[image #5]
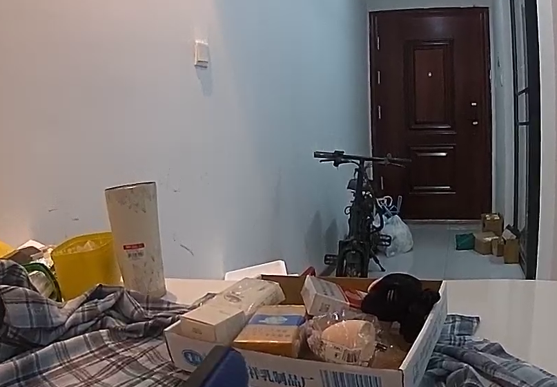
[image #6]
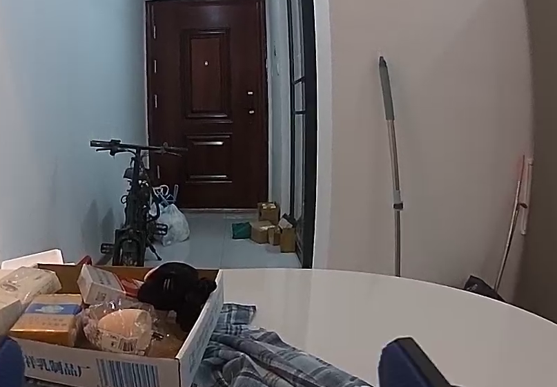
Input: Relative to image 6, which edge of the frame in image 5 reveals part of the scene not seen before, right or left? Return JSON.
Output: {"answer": "left"}
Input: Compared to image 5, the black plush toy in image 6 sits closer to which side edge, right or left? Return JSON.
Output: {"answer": "left"}
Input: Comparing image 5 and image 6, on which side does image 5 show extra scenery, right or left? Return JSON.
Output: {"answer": "left"}
